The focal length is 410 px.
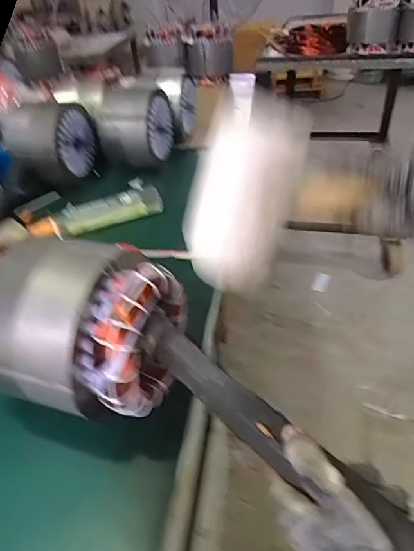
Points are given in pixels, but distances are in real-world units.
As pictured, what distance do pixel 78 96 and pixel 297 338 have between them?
0.962m

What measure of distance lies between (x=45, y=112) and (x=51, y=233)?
231 mm

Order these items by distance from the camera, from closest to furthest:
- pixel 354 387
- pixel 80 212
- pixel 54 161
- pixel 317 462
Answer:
pixel 317 462
pixel 80 212
pixel 54 161
pixel 354 387

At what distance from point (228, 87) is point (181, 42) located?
20.2 cm

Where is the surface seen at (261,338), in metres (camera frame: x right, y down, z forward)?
(0.177, 0.207, 1.352)

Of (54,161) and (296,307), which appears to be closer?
(54,161)

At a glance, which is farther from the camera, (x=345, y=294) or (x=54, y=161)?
(x=345, y=294)

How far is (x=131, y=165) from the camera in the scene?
812 millimetres

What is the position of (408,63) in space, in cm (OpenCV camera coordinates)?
(59.8, -62.9, 122.8)

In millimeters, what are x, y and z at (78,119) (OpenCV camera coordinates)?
(-245, -296, 785)

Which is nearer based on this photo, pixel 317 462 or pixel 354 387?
pixel 317 462

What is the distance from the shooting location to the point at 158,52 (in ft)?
4.384

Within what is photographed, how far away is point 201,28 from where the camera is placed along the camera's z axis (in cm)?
125.8

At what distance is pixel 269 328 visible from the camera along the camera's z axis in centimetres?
140.7

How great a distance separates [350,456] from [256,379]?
0.320 metres

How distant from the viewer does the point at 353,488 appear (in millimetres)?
277

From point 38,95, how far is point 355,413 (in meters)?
1.115

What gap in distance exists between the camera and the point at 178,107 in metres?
0.896

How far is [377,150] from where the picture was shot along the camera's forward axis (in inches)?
83.37

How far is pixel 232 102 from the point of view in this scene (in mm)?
1343

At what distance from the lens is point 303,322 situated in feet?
4.728

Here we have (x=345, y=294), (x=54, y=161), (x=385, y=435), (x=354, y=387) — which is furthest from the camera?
(x=345, y=294)

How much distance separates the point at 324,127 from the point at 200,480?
8.121 feet
